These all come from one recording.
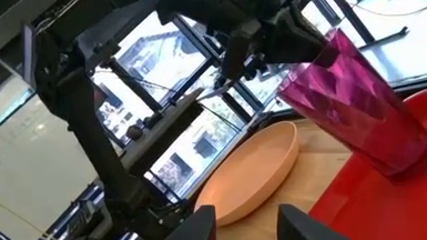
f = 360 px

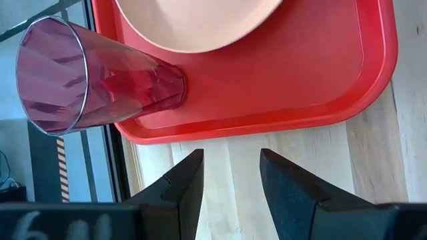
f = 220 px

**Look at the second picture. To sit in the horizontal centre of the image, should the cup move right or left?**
right

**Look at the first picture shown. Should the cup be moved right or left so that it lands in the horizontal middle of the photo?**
left

